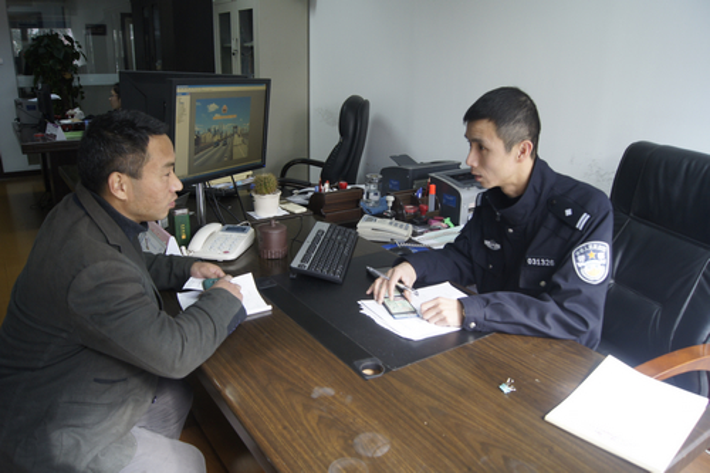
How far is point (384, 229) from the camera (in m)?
2.276
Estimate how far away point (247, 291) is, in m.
1.514
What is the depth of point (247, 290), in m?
1.514
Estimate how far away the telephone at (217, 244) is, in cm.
184.3
